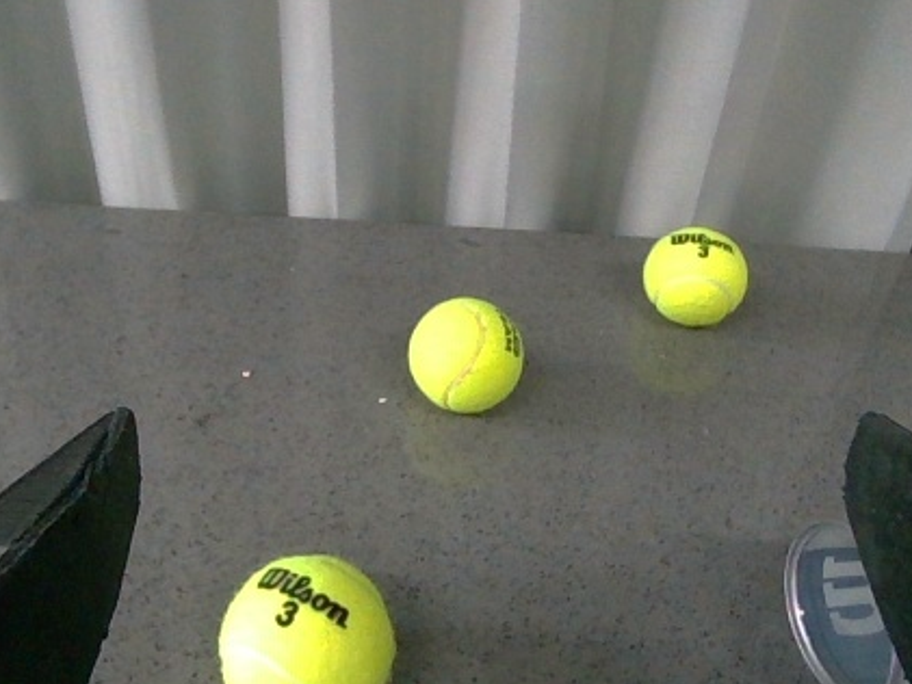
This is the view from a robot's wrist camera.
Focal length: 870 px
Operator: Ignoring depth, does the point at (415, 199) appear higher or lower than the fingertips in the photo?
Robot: Higher.
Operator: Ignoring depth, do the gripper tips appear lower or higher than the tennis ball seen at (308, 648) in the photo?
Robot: Higher.
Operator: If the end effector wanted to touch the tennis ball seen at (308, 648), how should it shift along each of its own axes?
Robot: 44 mm to the left, then 209 mm down, then 125 mm forward.
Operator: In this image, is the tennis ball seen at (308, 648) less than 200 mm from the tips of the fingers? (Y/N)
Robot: N.
